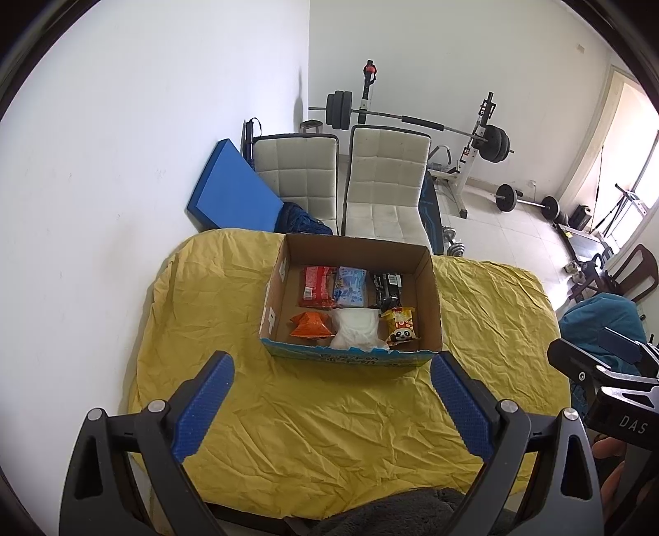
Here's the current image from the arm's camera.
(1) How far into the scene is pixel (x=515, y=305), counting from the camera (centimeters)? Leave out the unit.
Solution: 57.4
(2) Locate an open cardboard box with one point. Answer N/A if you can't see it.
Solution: (x=430, y=297)
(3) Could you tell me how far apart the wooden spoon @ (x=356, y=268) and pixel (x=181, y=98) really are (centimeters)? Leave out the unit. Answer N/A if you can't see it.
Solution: N/A
